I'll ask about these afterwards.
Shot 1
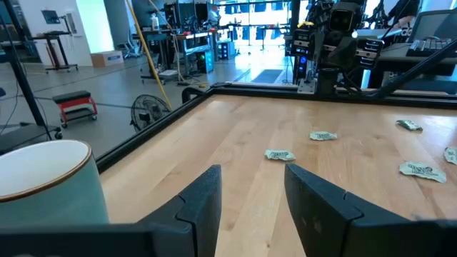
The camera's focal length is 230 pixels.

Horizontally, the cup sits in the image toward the left.
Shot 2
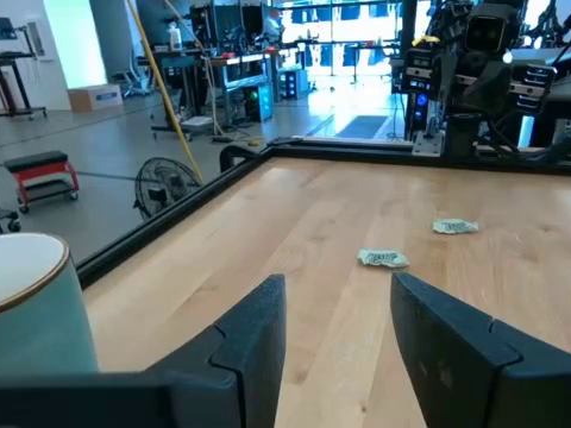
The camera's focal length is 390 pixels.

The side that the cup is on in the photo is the left.
